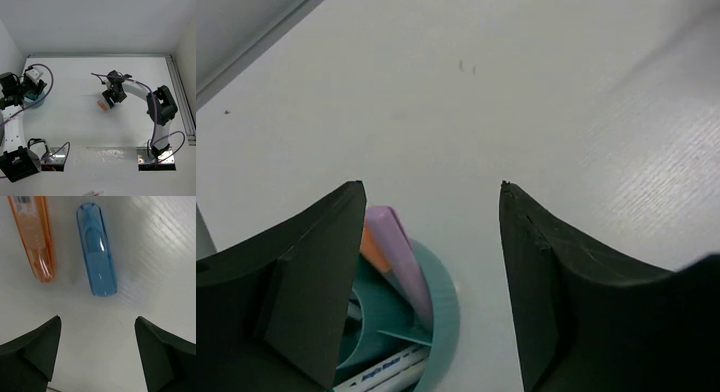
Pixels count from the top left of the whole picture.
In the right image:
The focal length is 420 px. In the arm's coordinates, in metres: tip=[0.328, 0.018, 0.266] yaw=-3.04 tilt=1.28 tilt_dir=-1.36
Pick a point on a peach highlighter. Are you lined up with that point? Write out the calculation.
Peach highlighter: pixel (374, 251)
Going straight down, the gripper lands at: (539, 265)
Gap right in the picture ≈ -0.102 m
Gap up in the picture ≈ 0.003 m
Picture right, in the arm's axes = (cos(yaw), sin(yaw)) = (cos(-3.04), sin(-3.04)) = (-0.995, -0.101)
Picture up, in the arm's axes = (-sin(yaw), cos(yaw)) = (0.101, -0.995)
Move = gap right × picture right + gap up × picture up = -0.102 × (-0.995, -0.101) + 0.003 × (0.101, -0.995) = (0.102, 0.007) m
New position = tip + move = (0.328, 0.018) + (0.102, 0.007) = (0.430, 0.025) m
Length of the move = √(0.102² + 0.007²) = 0.102 m
Lined up (within 0.02 m)? 0.102 ≥ 0.02, so no
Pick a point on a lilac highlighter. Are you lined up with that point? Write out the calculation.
Lilac highlighter: pixel (401, 254)
Going straight down, the gripper lands at: (539, 265)
Gap right in the picture ≈ -0.078 m
Gap up in the picture ≈ 0.000 m
Picture right, in the arm's axes = (cos(yaw), sin(yaw)) = (cos(-3.04), sin(-3.04)) = (-0.995, -0.101)
Picture up, in the arm's axes = (-sin(yaw), cos(yaw)) = (0.101, -0.995)
Move = gap right × picture right + gap up × picture up = -0.078 × (-0.995, -0.101) + 0.000 × (0.101, -0.995) = (0.078, 0.008) m
New position = tip + move = (0.328, 0.018) + (0.078, 0.008) = (0.406, 0.026) m
Length of the move = √(0.078² + 0.008²) = 0.078 m
Lined up (within 0.02 m)? 0.078 ≥ 0.02, so no
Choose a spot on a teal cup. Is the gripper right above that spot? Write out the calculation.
Teal cup: pixel (446, 316)
Going straight down, the gripper lands at: (539, 265)
Gap right in the picture ≈ -0.067 m
Gap up in the picture ≈ -0.040 m
Picture right, in the arm's axes = (cos(yaw), sin(yaw)) = (cos(-3.04), sin(-3.04)) = (-0.995, -0.101)
Picture up, in the arm's axes = (-sin(yaw), cos(yaw)) = (0.101, -0.995)
Move = gap right × picture right + gap up × picture up = -0.067 × (-0.995, -0.101) + (-0.040) × (0.101, -0.995) = (0.063, 0.047) m
New position = tip + move = (0.328, 0.018) + (0.063, 0.047) = (0.391, 0.065) m
Length of the move = √(0.063² + 0.047²) = 0.079 m
Lined up (within 0.02 m)? 0.079 ≥ 0.02, so no
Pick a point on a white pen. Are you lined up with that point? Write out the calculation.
White pen: pixel (384, 376)
Going straight down, the gripper lands at: (539, 265)
Gap right in the picture ≈ -0.109 m
Gap up in the picture ≈ -0.081 m
Picture right, in the arm's axes = (cos(yaw), sin(yaw)) = (cos(-3.04), sin(-3.04)) = (-0.995, -0.101)
Picture up, in the arm's axes = (-sin(yaw), cos(yaw)) = (0.101, -0.995)
Move = gap right × picture right + gap up × picture up = -0.109 × (-0.995, -0.101) + (-0.081) × (0.101, -0.995) = (0.100, 0.092) m
New position = tip + move = (0.328, 0.018) + (0.100, 0.092) = (0.428, 0.110) m
Length of the move = √(0.100² + 0.092²) = 0.136 m
Lined up (within 0.02 m)? 0.136 ≥ 0.02, so no
